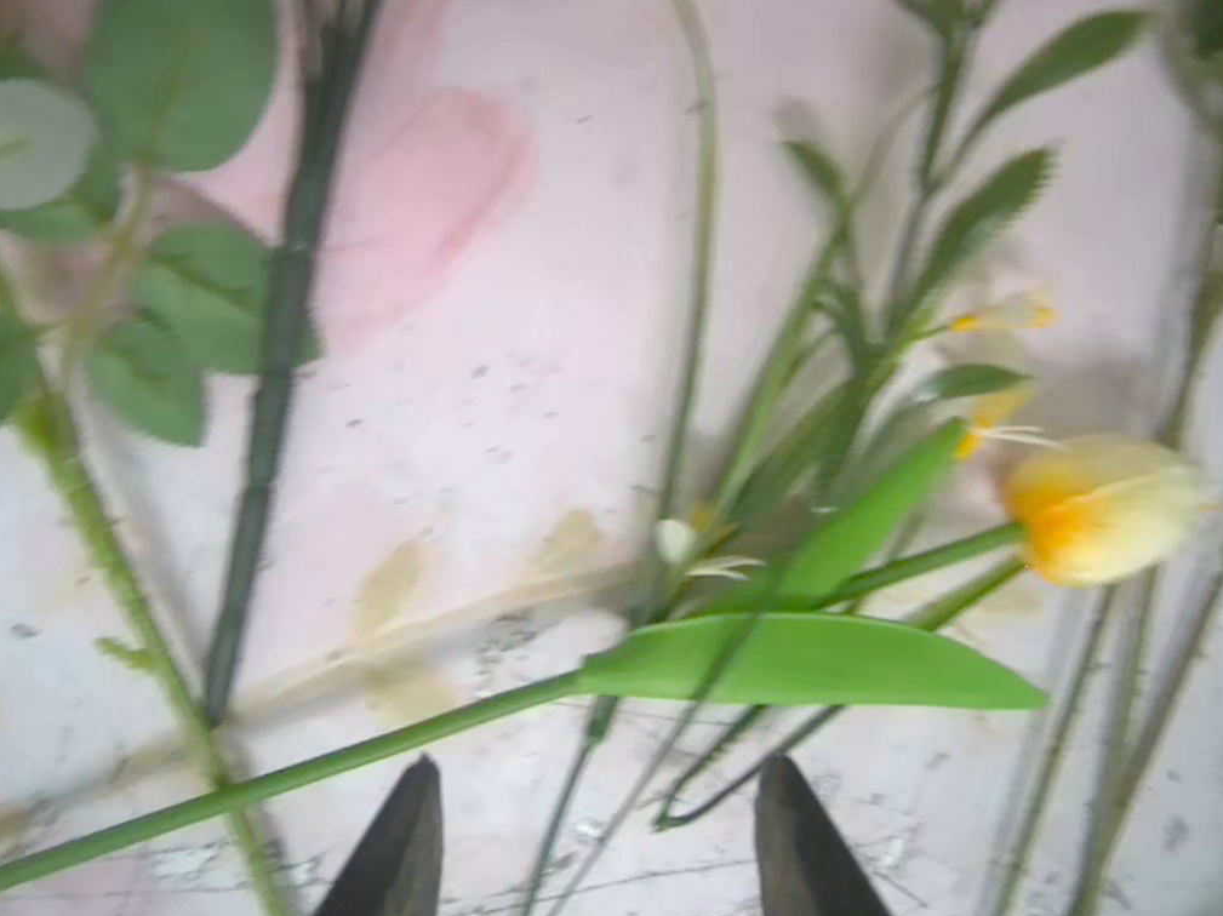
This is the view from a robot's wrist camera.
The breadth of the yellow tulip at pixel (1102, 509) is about 5 cm.
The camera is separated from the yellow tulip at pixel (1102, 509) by 20 cm.
